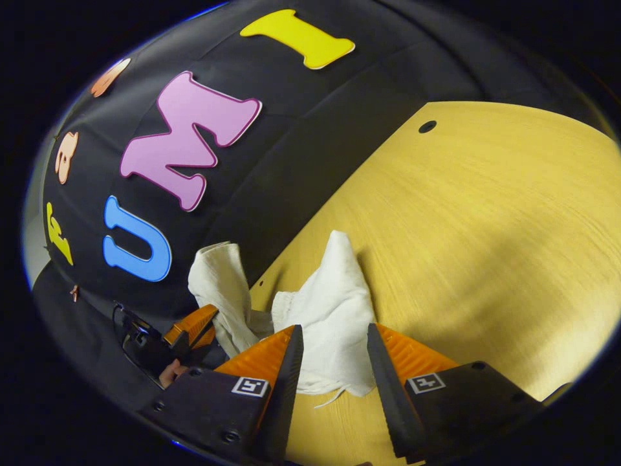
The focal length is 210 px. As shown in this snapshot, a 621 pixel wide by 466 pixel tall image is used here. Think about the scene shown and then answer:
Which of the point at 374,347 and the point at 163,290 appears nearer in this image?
the point at 374,347

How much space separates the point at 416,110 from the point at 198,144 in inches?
27.45

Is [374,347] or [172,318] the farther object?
[172,318]

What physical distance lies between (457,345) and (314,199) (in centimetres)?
58.1

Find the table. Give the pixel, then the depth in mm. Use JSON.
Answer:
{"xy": [493, 245], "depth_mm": 175}

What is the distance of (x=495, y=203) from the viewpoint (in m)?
0.194

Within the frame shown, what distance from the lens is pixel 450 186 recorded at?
28.3cm

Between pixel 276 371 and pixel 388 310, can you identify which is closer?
pixel 276 371

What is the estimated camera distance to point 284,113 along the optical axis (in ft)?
1.557

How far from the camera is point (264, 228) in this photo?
25.81 inches

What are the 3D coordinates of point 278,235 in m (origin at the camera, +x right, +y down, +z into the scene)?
(-0.107, 0.011, 0.687)

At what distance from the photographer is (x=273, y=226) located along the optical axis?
0.662m

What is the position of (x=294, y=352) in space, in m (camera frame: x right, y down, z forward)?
(-0.011, 0.080, 0.104)

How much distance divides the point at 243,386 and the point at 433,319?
0.223 m

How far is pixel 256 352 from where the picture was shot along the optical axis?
0.101 metres

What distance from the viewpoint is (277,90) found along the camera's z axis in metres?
0.428

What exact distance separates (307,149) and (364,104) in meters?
0.243

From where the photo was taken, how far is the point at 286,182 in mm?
598
